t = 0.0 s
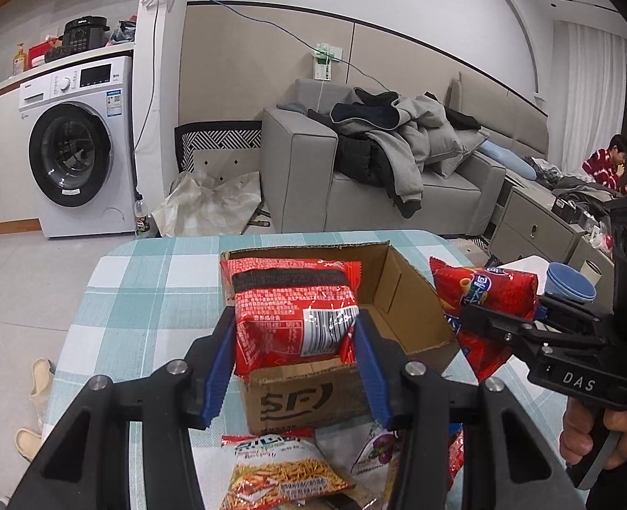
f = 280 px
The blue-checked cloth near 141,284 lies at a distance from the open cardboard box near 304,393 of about 30.9 centimetres.
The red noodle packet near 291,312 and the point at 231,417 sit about 20.1 centimetres from each other.
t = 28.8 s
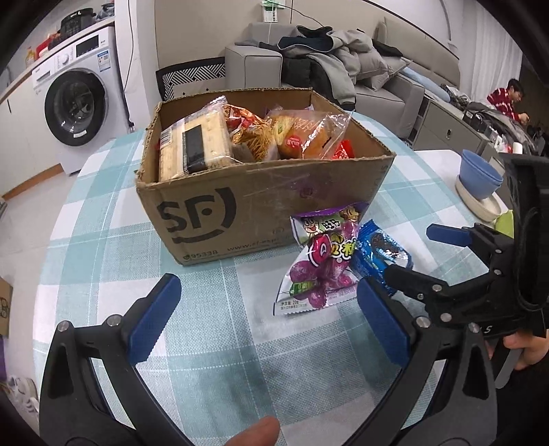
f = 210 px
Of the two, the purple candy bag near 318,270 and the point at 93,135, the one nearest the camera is the purple candy bag near 318,270.
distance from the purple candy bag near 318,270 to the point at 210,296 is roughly 10.3 centimetres
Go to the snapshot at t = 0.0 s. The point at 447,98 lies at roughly 194.5 centimetres from the camera.
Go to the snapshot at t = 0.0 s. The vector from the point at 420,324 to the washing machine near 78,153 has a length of 160.0 centimetres.
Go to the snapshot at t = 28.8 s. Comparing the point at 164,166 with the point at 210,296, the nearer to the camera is the point at 164,166.
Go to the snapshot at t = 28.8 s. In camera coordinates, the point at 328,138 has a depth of 18.1 centimetres.
